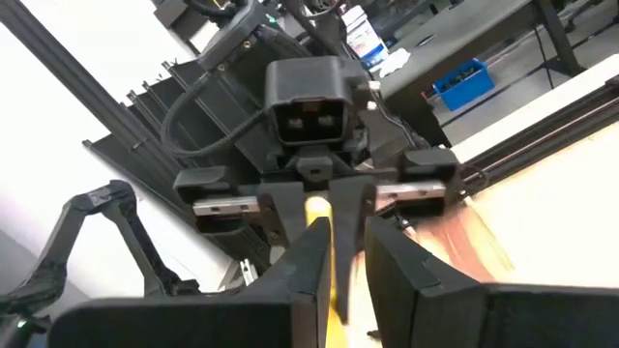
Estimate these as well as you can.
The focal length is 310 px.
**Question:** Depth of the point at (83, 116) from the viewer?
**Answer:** It's roughly 279.3 cm from the lens.

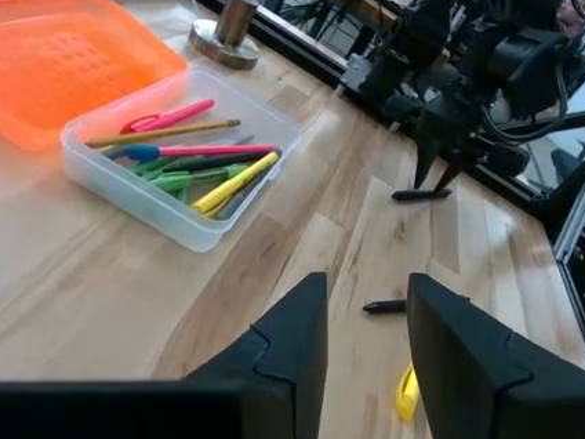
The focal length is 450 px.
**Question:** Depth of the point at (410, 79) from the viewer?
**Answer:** It's roughly 71.6 cm from the lens.

